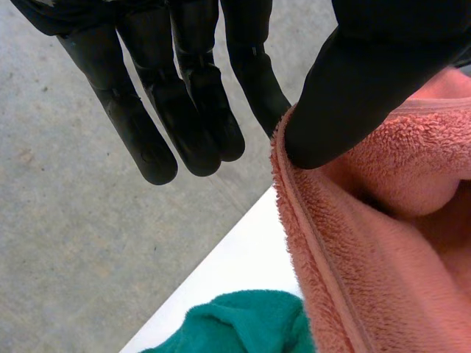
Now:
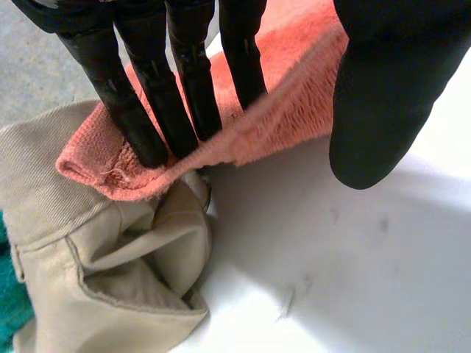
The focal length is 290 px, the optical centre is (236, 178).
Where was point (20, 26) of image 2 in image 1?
[97, 186]
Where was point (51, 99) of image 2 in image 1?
[105, 247]
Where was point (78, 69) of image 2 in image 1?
[134, 221]
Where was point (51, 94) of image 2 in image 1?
[106, 242]
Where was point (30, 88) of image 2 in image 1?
[90, 236]
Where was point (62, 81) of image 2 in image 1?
[118, 231]
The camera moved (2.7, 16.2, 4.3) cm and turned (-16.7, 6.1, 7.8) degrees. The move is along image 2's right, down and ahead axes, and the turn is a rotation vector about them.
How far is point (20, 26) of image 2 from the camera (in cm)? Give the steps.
Same point in image 1: (97, 186)
Lens distortion: small
Corrected for the turn = (97, 186) rotated by (16.7, -6.1, -7.8) degrees = (49, 121)
Shift in y = 121 - 26 = 95 px
Pixels from centre = 121 - 178 = -57 px
Depth = (focal length * move down - pixels from centre * move ahead) / shift = (290 * 16.2 - (-57) * 4.3) / 95 = (4698 - (-245.1)) / 95 = 4943.1 / 95 = 52.0 cm
